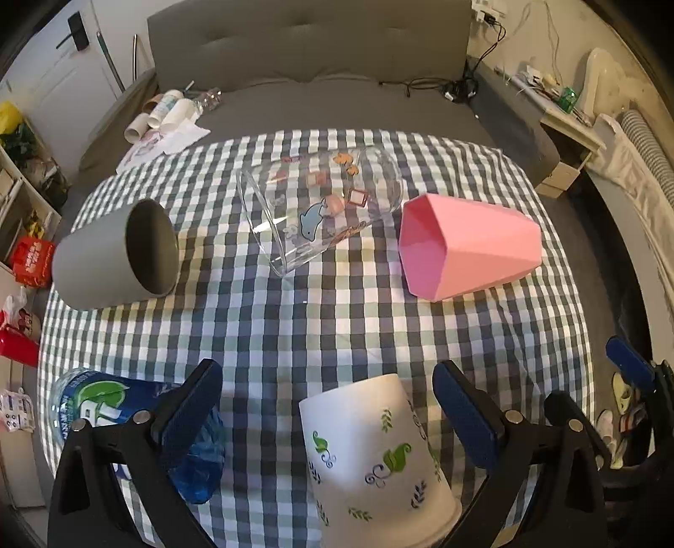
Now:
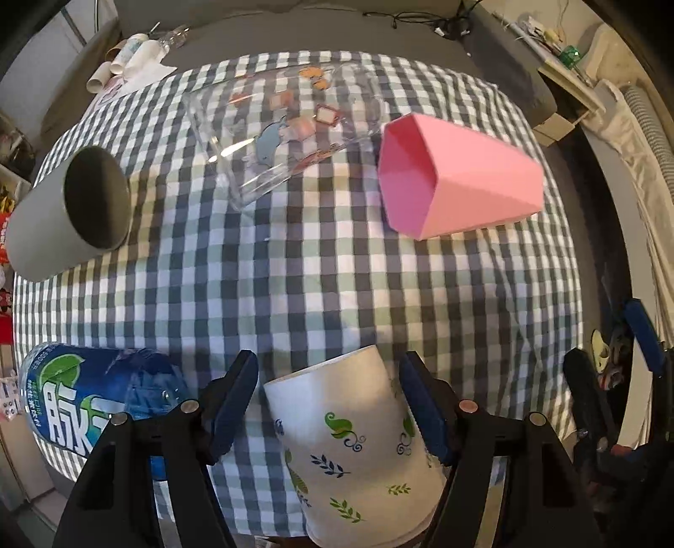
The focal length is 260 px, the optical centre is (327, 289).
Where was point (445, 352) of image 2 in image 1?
hidden
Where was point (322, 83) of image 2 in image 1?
[352, 169]
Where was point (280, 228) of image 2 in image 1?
[316, 293]
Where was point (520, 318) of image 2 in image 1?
[529, 365]
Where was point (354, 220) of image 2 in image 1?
[379, 287]
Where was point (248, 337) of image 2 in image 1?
[285, 384]
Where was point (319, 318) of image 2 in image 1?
[349, 371]
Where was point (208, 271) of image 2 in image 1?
[251, 326]
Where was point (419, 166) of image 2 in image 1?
[433, 239]
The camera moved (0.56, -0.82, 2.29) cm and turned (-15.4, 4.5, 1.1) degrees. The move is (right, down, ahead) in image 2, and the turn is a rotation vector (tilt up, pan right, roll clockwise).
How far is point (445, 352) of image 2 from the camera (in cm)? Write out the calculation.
Same point in image 1: hidden, so can't triangulate
Depth ≈ 14.2 cm
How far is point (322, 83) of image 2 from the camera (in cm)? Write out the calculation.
Same point in image 1: (352, 169)
Lens distortion: too large to triangulate
Depth ≈ 9.5 cm
